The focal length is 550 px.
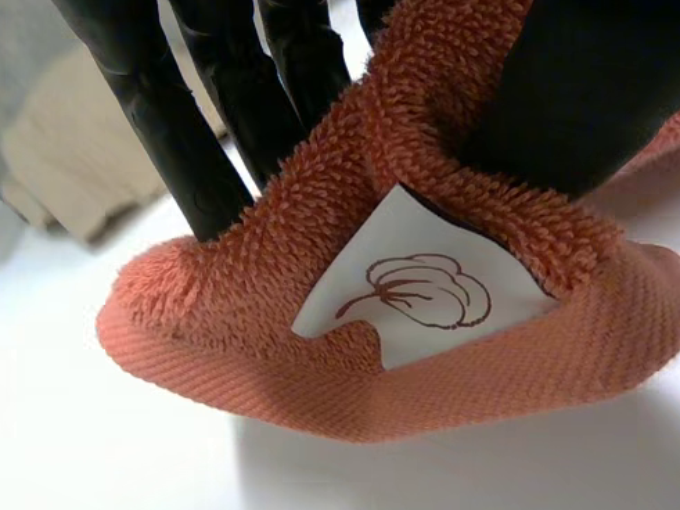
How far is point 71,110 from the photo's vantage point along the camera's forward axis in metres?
0.508

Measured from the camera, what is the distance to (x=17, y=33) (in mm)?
668

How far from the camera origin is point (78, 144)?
0.495m

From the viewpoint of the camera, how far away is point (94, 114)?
1.630 feet

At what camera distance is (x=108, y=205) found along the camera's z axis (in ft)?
1.505

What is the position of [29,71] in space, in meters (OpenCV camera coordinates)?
(-0.385, -0.229, 0.690)

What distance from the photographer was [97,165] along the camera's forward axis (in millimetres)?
484

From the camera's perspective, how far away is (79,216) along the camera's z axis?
0.458 metres

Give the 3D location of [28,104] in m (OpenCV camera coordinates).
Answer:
(-0.302, -0.146, 0.539)

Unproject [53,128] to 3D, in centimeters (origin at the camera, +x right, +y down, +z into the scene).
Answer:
(-26.3, -11.7, 51.1)

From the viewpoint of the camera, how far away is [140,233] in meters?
0.444

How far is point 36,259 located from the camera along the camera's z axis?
1.735 ft
